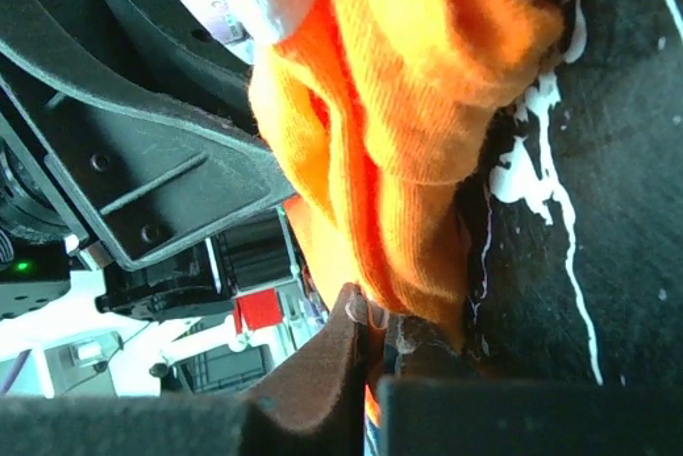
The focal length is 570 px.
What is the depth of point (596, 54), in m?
0.06
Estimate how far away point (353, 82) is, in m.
0.08
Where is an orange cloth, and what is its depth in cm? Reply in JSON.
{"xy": [416, 46], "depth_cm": 6.8}
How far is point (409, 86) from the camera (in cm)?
7.3
